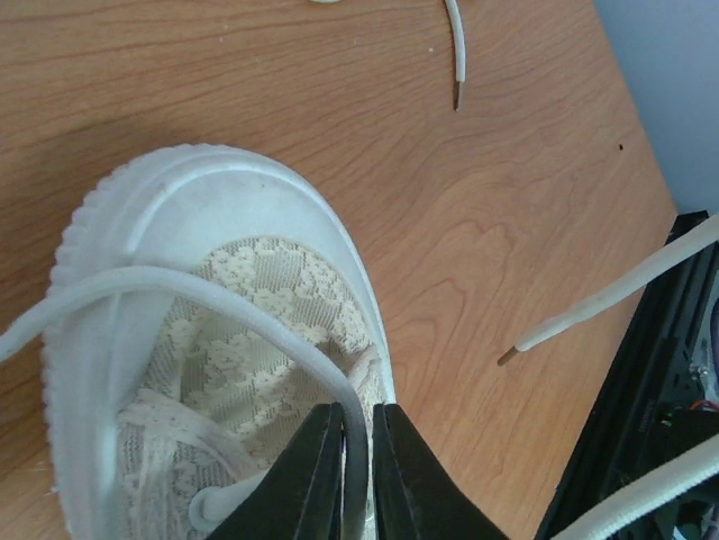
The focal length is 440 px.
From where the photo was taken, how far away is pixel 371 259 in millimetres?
200

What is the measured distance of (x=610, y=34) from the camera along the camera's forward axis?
1.540 ft

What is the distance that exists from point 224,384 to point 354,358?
0.124ft

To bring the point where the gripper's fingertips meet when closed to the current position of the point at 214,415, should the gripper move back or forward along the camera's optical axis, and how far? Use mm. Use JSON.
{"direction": "forward", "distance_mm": 20}

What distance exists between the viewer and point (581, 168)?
13.40 inches

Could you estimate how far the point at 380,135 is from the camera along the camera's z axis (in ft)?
0.707

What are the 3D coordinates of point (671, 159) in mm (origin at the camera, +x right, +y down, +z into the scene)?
(362, -129, 497)

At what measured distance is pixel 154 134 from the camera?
0.150 m

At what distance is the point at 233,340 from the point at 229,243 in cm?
2.7

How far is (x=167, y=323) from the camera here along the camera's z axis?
97 millimetres

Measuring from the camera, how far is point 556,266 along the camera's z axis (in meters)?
0.296

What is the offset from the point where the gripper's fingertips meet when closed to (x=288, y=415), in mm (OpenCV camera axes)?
(-20, 8, 33)

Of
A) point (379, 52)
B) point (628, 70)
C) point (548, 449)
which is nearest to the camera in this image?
point (379, 52)

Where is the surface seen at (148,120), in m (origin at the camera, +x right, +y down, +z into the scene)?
(-0.071, -0.052, 0.150)

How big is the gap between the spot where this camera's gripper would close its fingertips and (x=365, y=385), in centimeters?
3.3

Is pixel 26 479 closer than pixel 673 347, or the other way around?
pixel 26 479

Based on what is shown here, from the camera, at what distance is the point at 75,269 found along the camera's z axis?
103 mm

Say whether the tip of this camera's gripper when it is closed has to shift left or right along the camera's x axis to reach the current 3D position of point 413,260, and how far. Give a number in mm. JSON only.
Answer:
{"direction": "right", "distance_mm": 28}

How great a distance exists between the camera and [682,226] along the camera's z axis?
49.9cm

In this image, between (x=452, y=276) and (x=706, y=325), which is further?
(x=706, y=325)

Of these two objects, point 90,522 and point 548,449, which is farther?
point 548,449

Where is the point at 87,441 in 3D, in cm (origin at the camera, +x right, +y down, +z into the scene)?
(-5.6, 3.5, 9.1)

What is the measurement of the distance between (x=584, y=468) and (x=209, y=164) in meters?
0.298

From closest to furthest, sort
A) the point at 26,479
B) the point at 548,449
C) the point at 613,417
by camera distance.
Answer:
the point at 26,479
the point at 548,449
the point at 613,417

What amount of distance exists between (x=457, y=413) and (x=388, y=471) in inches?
6.23

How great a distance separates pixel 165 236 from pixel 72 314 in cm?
2.7

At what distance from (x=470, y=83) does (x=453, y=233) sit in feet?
0.331
